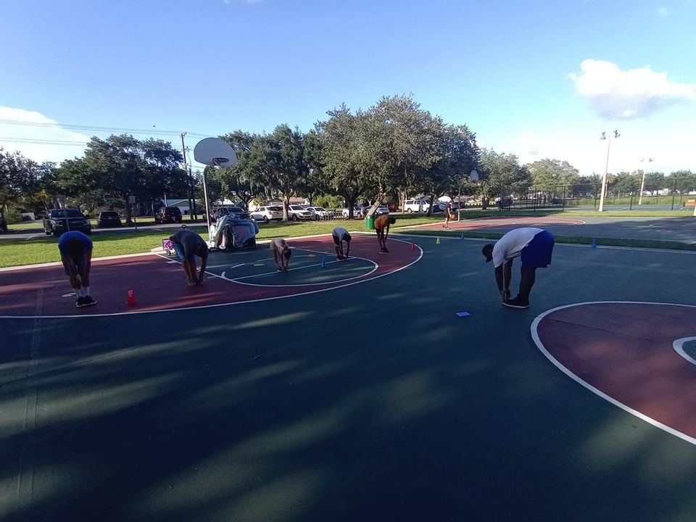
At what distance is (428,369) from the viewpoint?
13.6ft

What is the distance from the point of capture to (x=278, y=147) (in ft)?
112

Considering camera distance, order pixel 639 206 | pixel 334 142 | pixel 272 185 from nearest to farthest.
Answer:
1. pixel 334 142
2. pixel 272 185
3. pixel 639 206

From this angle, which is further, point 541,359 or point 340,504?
point 541,359

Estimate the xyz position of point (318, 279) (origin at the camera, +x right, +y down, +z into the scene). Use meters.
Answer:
(-0.80, 0.50, 9.16)

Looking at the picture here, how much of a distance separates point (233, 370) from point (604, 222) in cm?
2798

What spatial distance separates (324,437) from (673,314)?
660 cm

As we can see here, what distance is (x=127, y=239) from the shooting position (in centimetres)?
2023

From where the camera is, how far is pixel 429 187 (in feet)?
98.4

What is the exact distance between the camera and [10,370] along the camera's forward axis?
172 inches

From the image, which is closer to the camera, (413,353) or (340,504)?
(340,504)

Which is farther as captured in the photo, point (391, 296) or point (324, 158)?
point (324, 158)

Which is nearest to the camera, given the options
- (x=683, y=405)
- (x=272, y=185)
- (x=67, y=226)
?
(x=683, y=405)

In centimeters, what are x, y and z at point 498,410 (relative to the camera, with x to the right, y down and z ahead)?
(148, 147, 332)

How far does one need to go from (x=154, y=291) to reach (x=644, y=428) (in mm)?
9192

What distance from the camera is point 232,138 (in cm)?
3538

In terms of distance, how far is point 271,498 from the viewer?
92.8 inches

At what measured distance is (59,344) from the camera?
520 cm

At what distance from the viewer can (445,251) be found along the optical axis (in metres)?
13.4

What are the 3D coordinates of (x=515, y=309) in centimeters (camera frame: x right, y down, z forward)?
(315, 92, 635)

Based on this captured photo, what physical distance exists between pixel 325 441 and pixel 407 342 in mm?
2352

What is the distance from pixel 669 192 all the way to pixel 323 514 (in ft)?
231

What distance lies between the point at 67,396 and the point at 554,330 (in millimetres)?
6596
